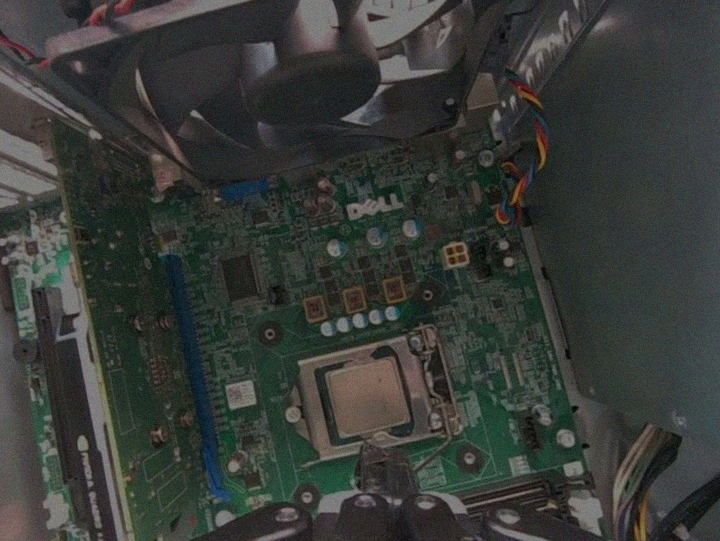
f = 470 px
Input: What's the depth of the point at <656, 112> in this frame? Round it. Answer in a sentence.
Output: The point at <656, 112> sits about 12 cm away.
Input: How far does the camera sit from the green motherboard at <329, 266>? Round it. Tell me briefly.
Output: Approximately 22 cm.
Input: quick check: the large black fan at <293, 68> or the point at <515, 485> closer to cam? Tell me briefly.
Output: Should be the large black fan at <293, 68>.
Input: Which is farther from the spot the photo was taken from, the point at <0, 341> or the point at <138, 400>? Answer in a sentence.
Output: It's the point at <0, 341>.
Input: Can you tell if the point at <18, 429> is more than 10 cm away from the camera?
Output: Yes.
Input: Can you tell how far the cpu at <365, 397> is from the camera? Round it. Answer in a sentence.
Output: Its depth is about 21 cm.
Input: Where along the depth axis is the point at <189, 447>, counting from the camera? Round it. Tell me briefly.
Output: Roughly 19 cm.
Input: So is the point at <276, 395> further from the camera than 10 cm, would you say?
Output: Yes.
